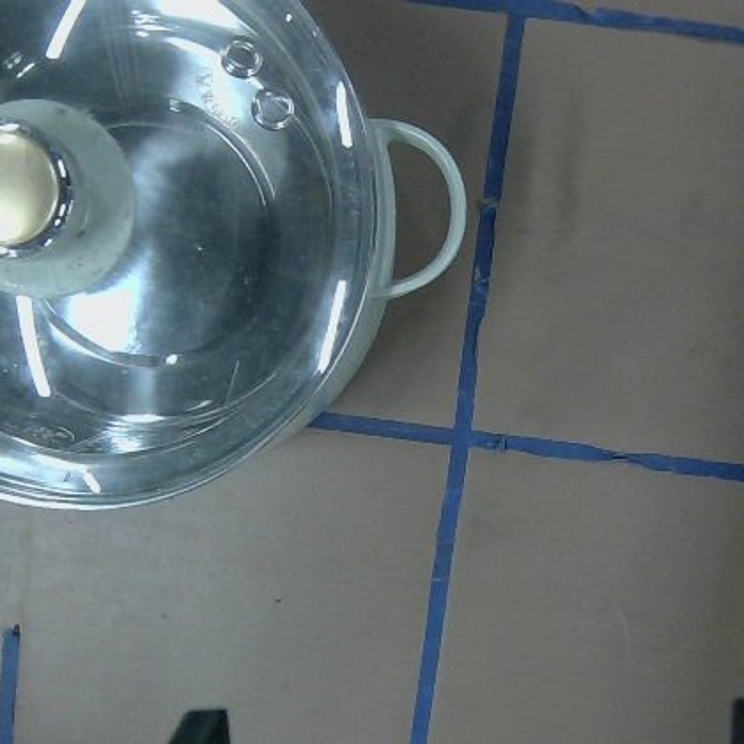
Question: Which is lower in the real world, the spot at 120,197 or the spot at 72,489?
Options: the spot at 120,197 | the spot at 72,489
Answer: the spot at 72,489

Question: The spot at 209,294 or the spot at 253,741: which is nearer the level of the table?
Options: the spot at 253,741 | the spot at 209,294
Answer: the spot at 253,741

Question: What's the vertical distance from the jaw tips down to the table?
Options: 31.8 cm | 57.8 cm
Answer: 31.8 cm

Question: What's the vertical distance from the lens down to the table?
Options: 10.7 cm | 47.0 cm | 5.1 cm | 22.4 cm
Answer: 47.0 cm

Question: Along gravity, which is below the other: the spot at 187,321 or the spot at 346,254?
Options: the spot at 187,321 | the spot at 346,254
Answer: the spot at 187,321

